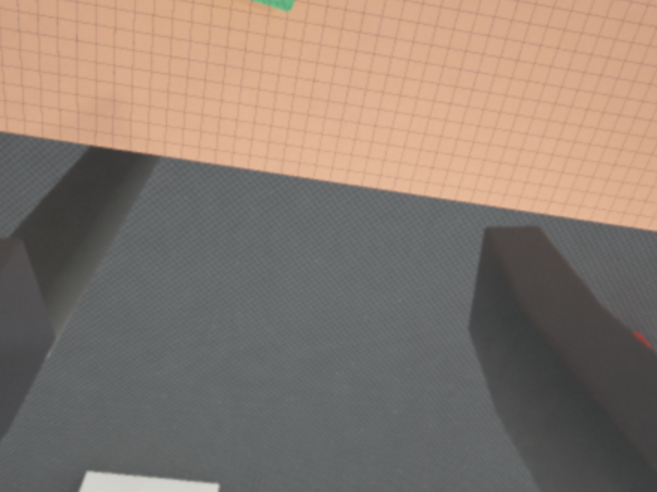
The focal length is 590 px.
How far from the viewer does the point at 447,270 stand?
153.7 centimetres

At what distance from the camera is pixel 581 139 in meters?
0.447

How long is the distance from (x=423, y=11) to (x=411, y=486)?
182.2 centimetres

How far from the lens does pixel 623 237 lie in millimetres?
1514

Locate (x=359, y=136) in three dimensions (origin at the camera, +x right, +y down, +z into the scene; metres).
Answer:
(0.022, -0.082, 0.437)

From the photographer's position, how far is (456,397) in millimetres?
1757

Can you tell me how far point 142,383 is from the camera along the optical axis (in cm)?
167.6

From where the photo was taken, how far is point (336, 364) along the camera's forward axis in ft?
5.494

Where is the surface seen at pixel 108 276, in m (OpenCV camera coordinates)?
(-0.566, 0.078, 1.495)

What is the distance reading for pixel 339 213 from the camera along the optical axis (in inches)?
56.70

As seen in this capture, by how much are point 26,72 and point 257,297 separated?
3.859 ft

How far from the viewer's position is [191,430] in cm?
177.4

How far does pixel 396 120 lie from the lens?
432mm

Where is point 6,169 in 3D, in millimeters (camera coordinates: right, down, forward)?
(-747, -179, 1339)
